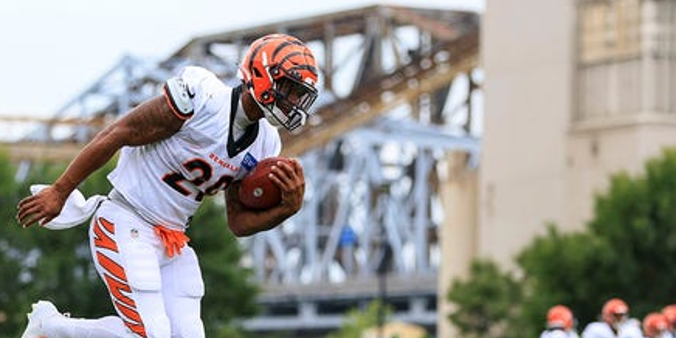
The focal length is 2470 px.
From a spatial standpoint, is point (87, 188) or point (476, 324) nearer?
point (87, 188)

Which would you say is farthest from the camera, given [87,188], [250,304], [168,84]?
[250,304]

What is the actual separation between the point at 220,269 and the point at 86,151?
55.0 metres

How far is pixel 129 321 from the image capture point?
13.1 metres

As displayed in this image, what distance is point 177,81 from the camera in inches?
508

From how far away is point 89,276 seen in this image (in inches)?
2598

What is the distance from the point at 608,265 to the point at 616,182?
12.1 feet

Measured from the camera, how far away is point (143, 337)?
42.7 ft

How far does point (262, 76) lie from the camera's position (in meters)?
12.9

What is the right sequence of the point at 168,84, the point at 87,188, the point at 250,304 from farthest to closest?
the point at 250,304, the point at 87,188, the point at 168,84

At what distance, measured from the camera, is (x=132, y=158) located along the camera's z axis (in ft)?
43.8

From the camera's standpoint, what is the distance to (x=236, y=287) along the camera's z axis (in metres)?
68.4

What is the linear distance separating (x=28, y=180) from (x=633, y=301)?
624 inches

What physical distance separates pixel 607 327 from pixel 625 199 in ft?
121

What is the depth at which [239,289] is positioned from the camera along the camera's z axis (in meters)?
68.6

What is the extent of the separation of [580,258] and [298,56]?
2001 inches

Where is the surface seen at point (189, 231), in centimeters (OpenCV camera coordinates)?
(-389, 165, 6492)

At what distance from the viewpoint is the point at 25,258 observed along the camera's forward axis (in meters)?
66.9

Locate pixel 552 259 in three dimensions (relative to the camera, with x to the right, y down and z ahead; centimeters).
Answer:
(558, 236, 6434)

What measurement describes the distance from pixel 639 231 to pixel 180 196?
167 ft

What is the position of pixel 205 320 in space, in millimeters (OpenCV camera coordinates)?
(-3613, 4120, 67427)

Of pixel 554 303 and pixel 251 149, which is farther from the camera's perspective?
pixel 554 303

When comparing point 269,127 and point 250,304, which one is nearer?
point 269,127
